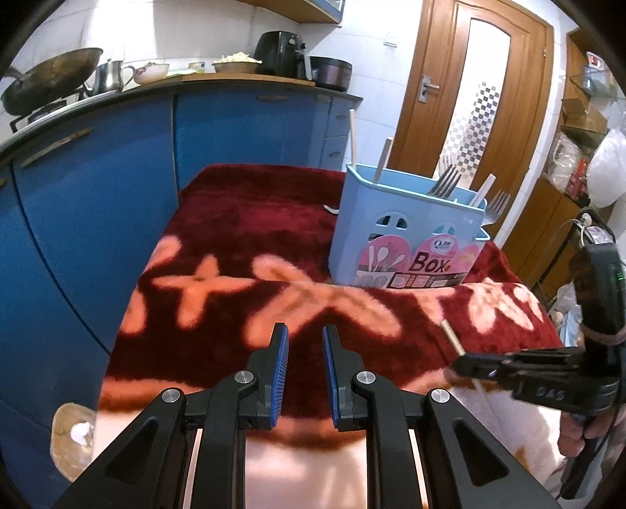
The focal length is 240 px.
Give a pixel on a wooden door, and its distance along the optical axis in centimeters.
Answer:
[470,98], 89.2 centimeters

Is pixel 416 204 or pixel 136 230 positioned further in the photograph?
pixel 136 230

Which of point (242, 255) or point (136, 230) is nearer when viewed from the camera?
point (242, 255)

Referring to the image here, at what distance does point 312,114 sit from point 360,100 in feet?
1.867

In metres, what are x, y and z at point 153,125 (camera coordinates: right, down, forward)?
(-0.329, -0.304, 0.374)

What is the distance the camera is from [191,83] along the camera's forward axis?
0.371m

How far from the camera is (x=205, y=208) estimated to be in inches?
12.37

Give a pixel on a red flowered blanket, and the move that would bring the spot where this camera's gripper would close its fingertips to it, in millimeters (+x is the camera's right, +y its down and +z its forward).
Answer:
[234,235], offset (-88, -74, 151)

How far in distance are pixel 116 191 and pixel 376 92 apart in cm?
145.4

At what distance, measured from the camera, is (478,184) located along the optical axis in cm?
115.5

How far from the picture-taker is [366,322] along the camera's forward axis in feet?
0.687

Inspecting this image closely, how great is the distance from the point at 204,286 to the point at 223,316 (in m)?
0.041

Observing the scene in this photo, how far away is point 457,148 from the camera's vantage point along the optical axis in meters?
1.119

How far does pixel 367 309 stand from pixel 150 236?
0.545 meters

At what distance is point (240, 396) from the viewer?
0.224 ft

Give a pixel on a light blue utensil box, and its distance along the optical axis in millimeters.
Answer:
(407, 242), 215 millimeters

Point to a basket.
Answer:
[70,443]

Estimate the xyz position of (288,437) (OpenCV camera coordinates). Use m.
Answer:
(-0.012, 0.112, 0.131)

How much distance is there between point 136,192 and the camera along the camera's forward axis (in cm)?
41.9

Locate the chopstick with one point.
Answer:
(454, 340)

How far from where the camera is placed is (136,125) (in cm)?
33.5

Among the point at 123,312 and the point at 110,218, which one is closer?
the point at 110,218

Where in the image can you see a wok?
[50,78]
